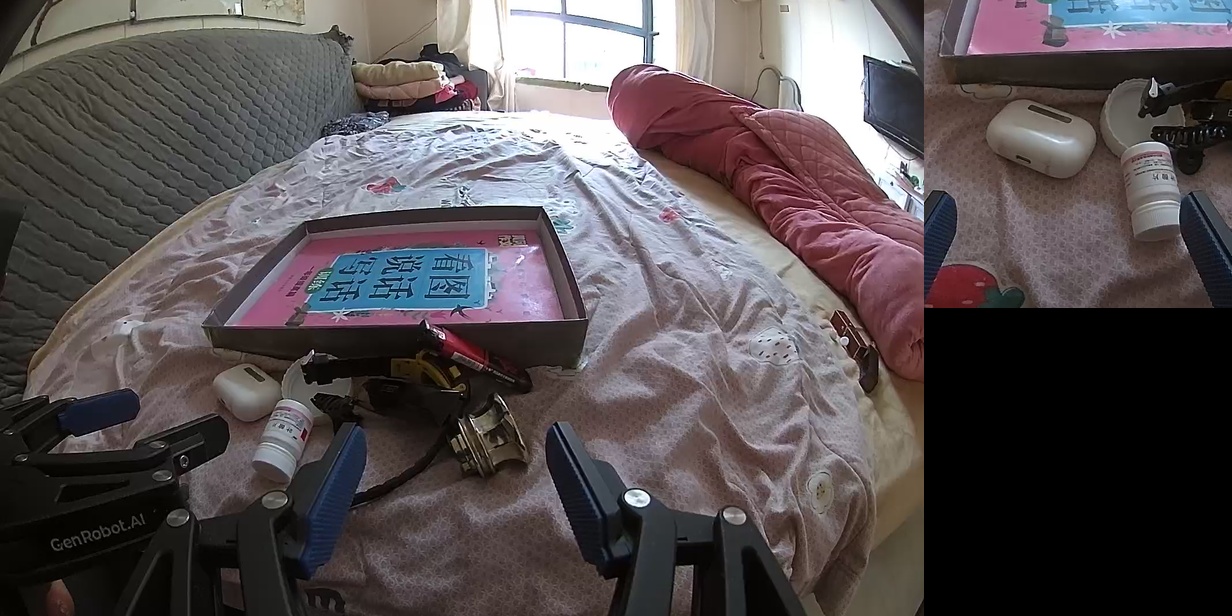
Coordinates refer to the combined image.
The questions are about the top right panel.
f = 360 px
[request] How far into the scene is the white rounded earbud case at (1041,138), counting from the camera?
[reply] 18.9 centimeters
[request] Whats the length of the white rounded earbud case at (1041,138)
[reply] 5.8 centimeters
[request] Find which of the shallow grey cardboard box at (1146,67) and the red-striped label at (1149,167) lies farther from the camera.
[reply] The shallow grey cardboard box
